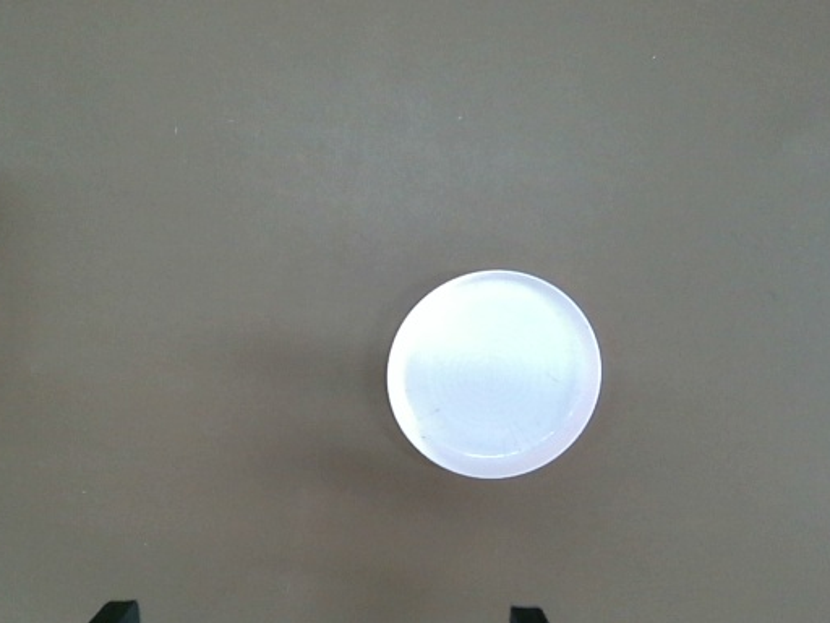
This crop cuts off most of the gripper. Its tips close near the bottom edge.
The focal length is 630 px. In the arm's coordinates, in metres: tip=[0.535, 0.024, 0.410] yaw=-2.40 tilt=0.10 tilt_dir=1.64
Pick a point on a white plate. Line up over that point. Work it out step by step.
White plate: pixel (495, 364)
Spot straight below the gripper: (384, 370)
Error right in the image ≈ 0.097 m
Error up in the image ≈ 0.004 m
Image right, in the arm's axes = (cos(yaw), sin(yaw)) = (cos(-2.40), sin(-2.40)) = (-0.737, -0.675)
Image up, in the arm's axes = (-sin(yaw), cos(yaw)) = (0.675, -0.737)
Move = error right × image right + error up × image up = 0.097 × (-0.737, -0.675) + 0.004 × (0.675, -0.737) = (-0.069, -0.068) m
Target = tip + move = (0.535, 0.024) + (-0.069, -0.068) = (0.466, -0.044) m
Length of the move = √((-0.069)² + (-0.068)²) = 0.097 m
Already lined up (within 0.02 m)? 0.097 ≥ 0.02, so no
